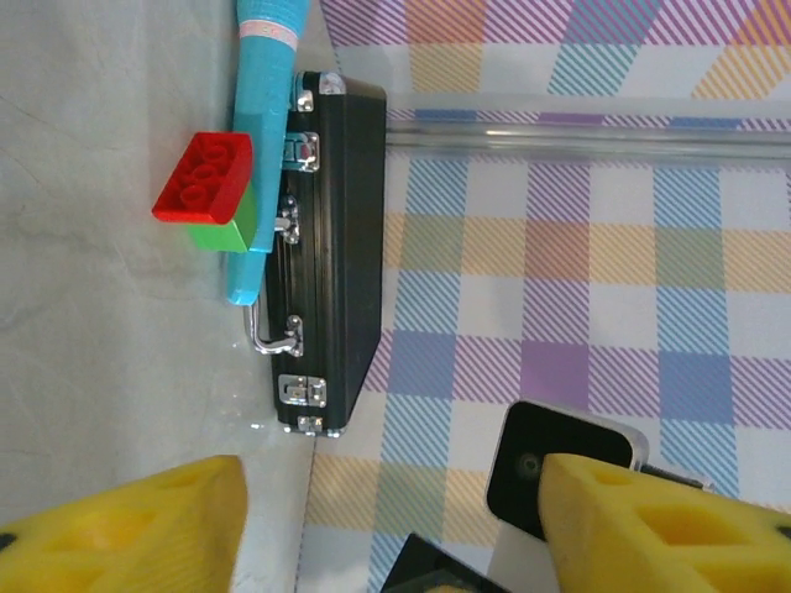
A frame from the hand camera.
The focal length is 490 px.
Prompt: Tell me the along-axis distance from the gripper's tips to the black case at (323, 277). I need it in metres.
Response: 0.277 m

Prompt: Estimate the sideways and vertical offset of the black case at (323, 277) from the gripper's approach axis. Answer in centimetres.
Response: left: 5.0 cm, down: 7.8 cm

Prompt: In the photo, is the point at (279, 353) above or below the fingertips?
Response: above

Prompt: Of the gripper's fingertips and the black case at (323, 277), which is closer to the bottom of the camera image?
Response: the gripper's fingertips

